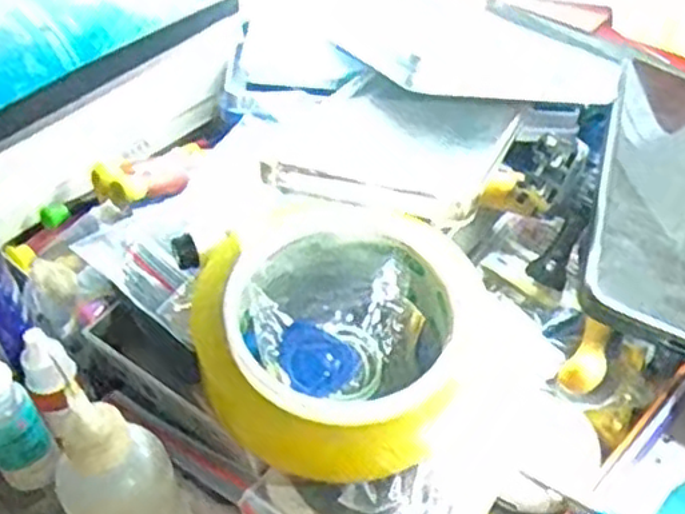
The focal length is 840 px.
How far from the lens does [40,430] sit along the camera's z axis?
1.081 feet

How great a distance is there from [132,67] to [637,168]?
276 mm

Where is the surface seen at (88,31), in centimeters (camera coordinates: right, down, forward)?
(-11.5, -10.2, 38.6)

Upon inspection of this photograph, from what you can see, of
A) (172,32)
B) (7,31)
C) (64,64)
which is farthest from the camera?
(172,32)

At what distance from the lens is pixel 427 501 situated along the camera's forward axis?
28.9cm

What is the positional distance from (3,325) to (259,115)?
0.500 feet

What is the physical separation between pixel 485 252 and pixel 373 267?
0.292 feet

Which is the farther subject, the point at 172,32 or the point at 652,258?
the point at 172,32

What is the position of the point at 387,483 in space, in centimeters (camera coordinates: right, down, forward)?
(1.6, 7.9, 29.1)

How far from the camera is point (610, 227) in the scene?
1.032 ft

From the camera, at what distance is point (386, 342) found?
0.309 meters

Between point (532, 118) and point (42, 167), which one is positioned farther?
point (42, 167)

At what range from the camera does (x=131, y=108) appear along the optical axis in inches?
19.43

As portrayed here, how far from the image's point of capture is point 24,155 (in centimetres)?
44.6

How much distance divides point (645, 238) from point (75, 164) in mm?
323

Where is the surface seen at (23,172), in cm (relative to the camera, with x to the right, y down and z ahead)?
(-17.1, -4.5, 45.6)

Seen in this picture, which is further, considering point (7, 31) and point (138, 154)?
point (138, 154)

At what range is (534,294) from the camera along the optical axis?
365 mm

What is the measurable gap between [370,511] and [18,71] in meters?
0.239

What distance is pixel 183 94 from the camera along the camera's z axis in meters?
0.522

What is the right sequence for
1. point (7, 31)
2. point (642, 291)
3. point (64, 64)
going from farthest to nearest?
point (64, 64) → point (7, 31) → point (642, 291)

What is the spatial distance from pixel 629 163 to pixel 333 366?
0.150 metres

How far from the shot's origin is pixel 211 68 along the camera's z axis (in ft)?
1.725
